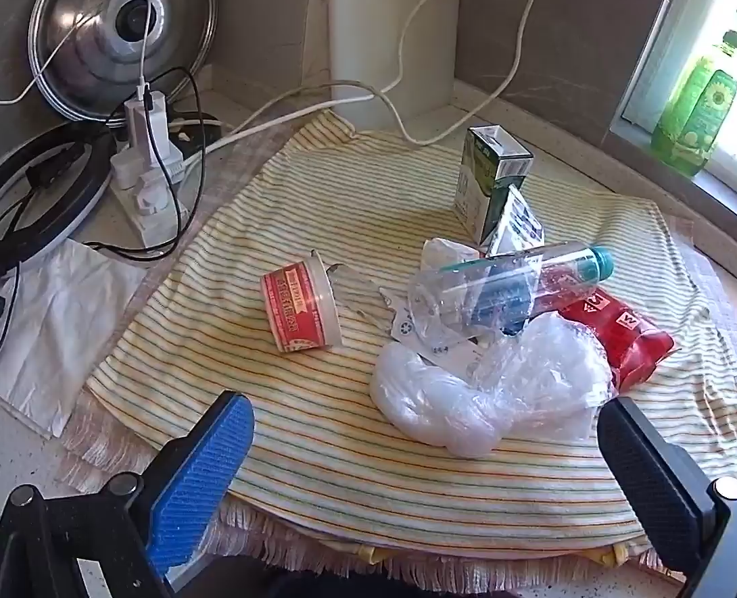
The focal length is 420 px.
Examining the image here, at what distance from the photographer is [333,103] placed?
0.431 metres

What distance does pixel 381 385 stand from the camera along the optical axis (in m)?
0.291

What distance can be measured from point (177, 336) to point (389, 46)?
45.3cm

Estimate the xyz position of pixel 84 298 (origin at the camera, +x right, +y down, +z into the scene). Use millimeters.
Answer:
(-274, 2, 333)

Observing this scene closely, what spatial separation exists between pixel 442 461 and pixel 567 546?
0.364ft

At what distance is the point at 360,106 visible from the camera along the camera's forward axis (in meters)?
0.513

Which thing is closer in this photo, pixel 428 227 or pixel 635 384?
pixel 635 384

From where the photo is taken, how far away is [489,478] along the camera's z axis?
259 millimetres

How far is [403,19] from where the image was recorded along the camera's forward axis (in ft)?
1.562

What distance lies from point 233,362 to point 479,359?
0.602 ft

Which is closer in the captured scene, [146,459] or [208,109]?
[146,459]

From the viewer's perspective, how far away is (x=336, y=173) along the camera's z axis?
1.565 ft

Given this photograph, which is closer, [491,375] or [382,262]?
[491,375]

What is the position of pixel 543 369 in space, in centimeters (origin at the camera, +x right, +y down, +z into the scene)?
(12.4, 5.1, 27.7)

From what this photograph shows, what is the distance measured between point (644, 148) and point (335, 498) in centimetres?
63.7

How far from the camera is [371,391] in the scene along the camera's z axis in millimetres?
297

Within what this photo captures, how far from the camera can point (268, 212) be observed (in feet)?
1.368

